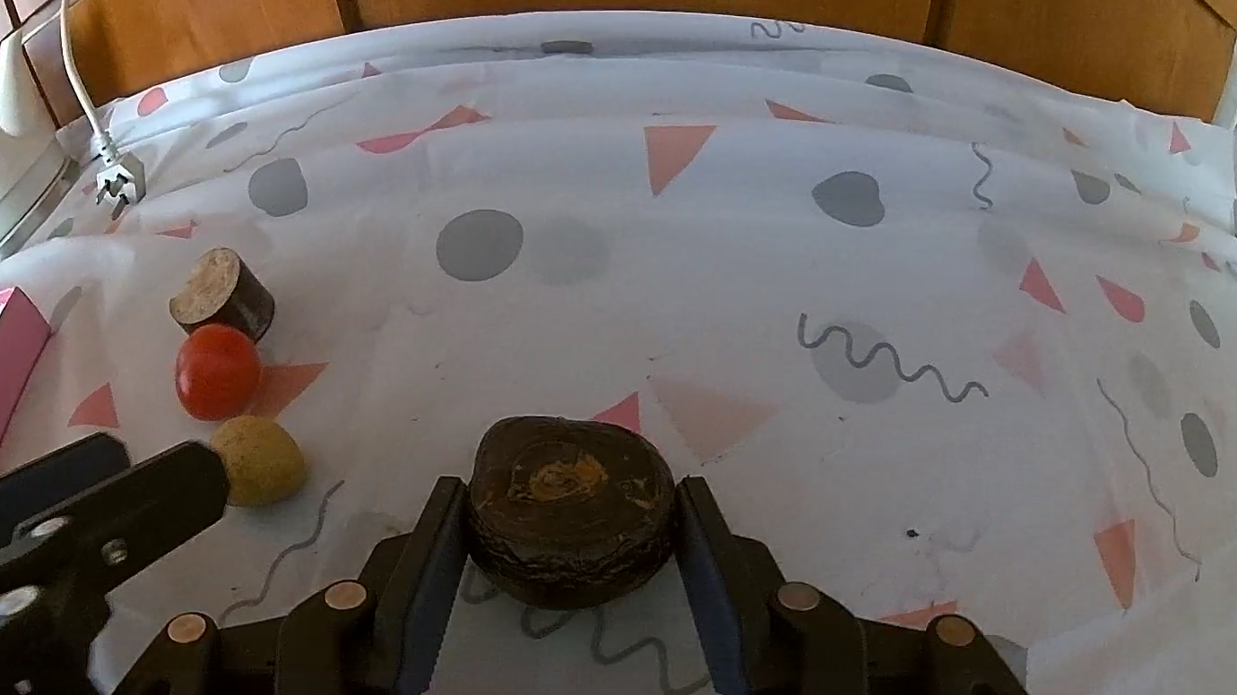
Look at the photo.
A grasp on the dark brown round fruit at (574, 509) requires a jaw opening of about 4.1cm.
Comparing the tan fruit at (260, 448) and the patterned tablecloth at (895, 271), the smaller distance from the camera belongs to the tan fruit.
